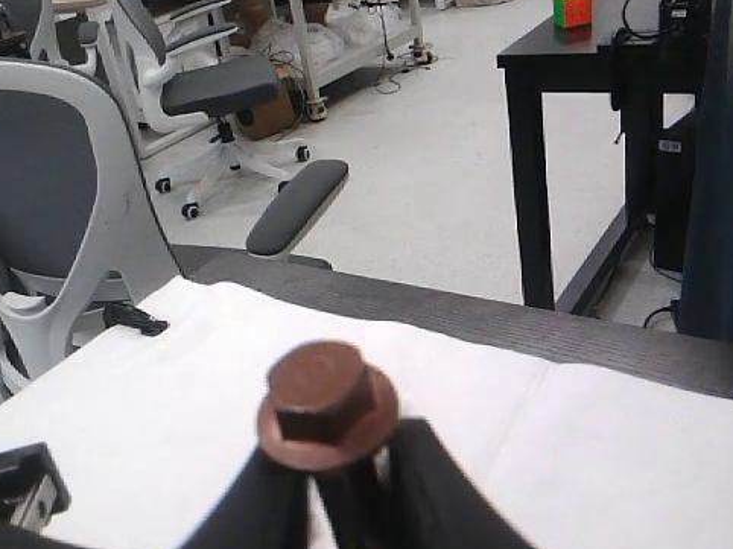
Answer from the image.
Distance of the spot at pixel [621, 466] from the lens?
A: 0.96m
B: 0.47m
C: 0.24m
B

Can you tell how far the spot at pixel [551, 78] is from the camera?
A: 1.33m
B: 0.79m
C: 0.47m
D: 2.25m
A

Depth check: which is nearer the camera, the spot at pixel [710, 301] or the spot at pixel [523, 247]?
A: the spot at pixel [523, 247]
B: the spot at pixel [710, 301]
B

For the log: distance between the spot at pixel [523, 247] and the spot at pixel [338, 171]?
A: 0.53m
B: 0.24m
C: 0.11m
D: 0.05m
A

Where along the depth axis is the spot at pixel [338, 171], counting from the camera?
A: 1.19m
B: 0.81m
A

